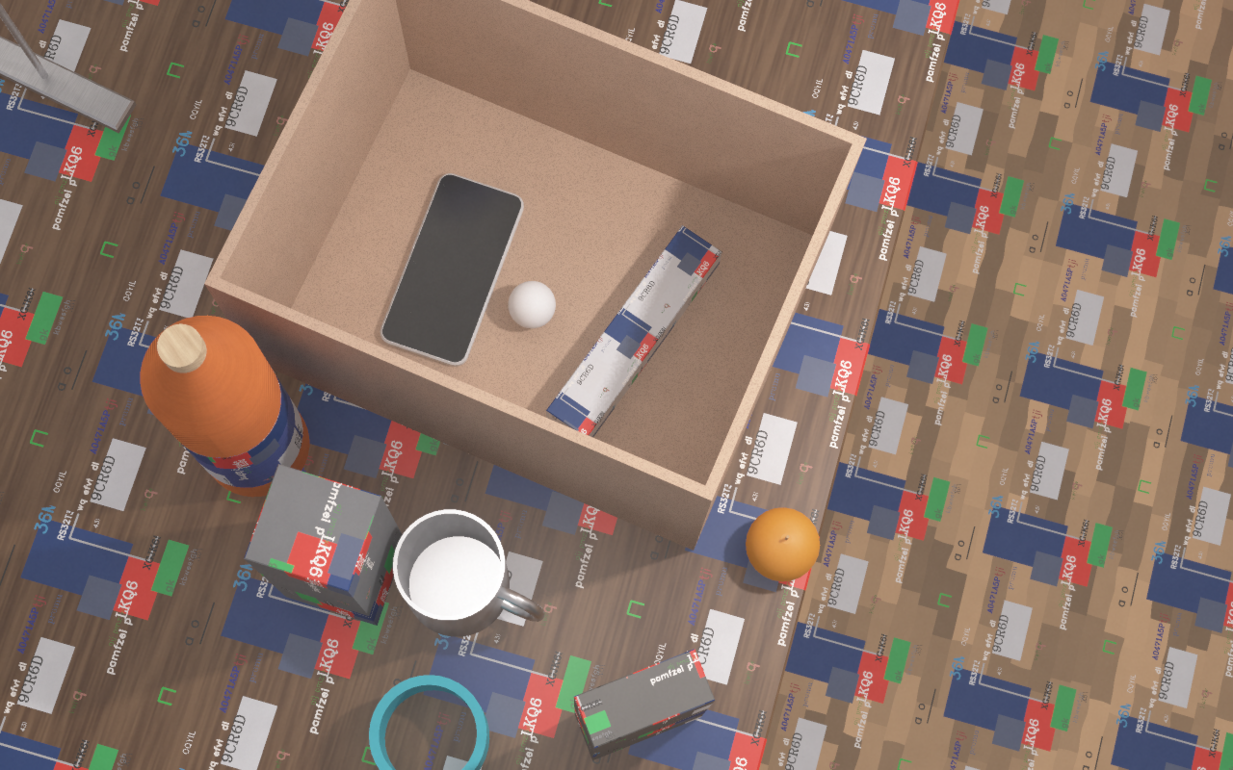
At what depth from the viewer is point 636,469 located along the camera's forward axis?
1348mm

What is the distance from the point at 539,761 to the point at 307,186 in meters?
0.494

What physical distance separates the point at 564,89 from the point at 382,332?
0.254m

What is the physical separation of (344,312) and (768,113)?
41.1cm

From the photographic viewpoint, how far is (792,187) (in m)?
1.538

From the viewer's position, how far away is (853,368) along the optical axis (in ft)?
5.232

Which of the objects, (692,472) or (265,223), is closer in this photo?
(265,223)

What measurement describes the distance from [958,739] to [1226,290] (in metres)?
0.666

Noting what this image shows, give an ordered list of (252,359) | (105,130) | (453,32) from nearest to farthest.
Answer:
(252,359) < (453,32) < (105,130)

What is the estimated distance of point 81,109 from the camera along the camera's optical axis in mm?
1626

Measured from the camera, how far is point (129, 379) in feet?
5.185

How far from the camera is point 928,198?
2.401 metres

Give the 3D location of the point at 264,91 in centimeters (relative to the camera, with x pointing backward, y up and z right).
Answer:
(-164.6, 25.5, -30.7)

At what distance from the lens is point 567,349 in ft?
5.219

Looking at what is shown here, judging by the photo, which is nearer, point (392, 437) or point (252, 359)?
point (252, 359)

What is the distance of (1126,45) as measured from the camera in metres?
2.458

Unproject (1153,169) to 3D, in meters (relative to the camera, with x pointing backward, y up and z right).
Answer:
(-2.417, 0.275, 0.687)

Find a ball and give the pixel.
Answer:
(532, 304)
